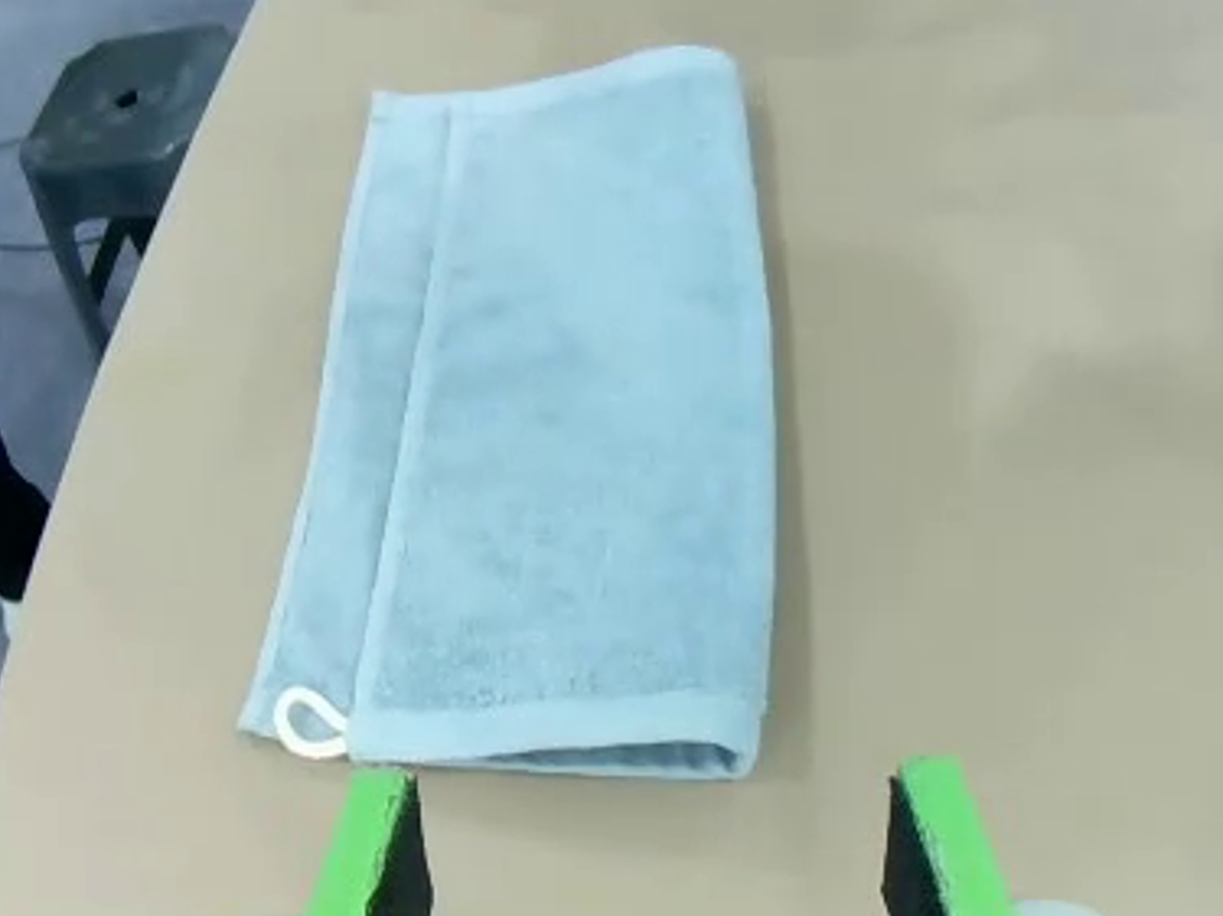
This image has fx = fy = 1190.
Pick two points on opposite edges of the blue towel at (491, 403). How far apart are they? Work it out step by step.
Physical span: about 18.5 cm
Edge pixels: (321, 395), (771, 418)
Span in pixels = sqrt((771 - 321)^2 + (418 - 395)^2) = 451 px
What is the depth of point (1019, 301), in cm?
49.5
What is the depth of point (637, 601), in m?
0.421
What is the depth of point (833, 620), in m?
0.421
